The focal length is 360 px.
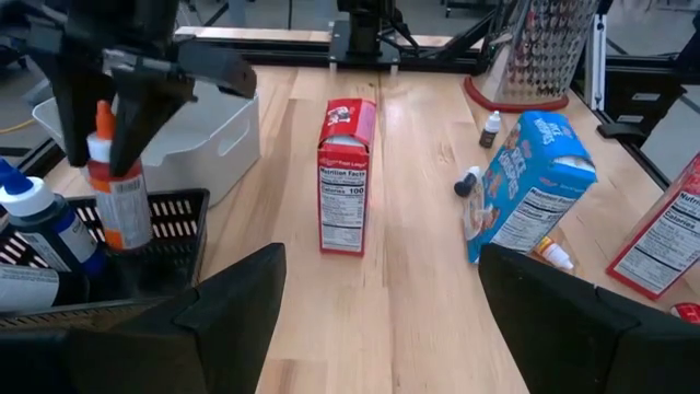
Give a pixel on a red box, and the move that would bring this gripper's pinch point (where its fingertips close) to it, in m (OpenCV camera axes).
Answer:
(347, 176), offset (-0.014, -0.036, 0.154)

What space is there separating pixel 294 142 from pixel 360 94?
16.3cm

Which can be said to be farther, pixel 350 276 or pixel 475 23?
pixel 475 23

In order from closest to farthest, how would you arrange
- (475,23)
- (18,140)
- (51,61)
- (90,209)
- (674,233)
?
(51,61)
(674,233)
(90,209)
(475,23)
(18,140)

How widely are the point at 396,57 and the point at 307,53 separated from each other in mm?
162

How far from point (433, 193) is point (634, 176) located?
0.863 ft

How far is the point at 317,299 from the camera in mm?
299

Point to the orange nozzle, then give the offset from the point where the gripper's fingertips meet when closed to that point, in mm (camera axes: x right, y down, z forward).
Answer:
[105, 123], offset (-182, -73, 134)

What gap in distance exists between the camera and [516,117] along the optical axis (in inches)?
20.91

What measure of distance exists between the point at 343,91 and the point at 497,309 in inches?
20.36

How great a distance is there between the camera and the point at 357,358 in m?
0.265

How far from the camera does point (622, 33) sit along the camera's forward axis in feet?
10.633

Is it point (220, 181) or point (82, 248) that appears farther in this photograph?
point (220, 181)

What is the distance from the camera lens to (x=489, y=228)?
0.299 metres

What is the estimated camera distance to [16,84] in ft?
7.432

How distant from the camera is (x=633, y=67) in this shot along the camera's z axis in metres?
0.629

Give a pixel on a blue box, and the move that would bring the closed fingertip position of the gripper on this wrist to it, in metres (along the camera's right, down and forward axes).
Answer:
[533,181], offset (0.115, -0.032, 0.136)

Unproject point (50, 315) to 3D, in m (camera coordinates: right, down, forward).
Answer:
(-0.198, 0.076, 0.230)

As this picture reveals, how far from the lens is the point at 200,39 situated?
68.5 centimetres

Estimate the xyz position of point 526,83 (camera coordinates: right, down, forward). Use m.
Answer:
(0.258, -0.173, 0.523)
